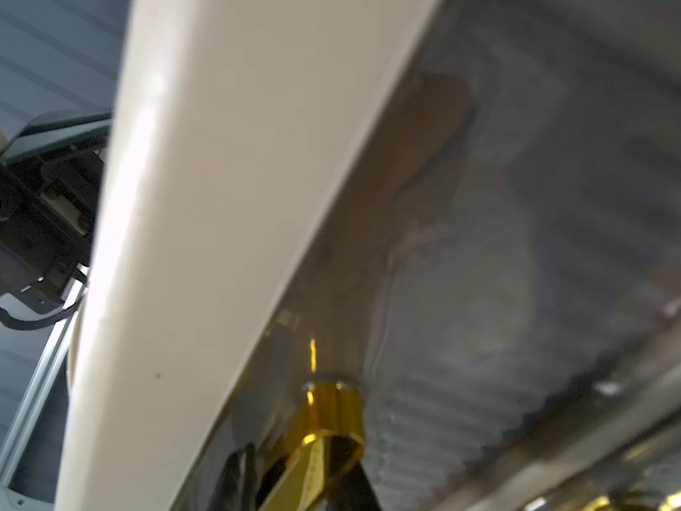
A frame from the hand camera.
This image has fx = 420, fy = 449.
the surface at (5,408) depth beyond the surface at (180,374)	56.4cm
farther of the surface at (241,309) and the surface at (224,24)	the surface at (241,309)
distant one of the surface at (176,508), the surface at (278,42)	the surface at (176,508)
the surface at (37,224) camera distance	18.5cm
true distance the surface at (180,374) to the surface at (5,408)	79.1cm
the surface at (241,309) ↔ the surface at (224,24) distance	3.7cm
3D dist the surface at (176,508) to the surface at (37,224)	14.9cm
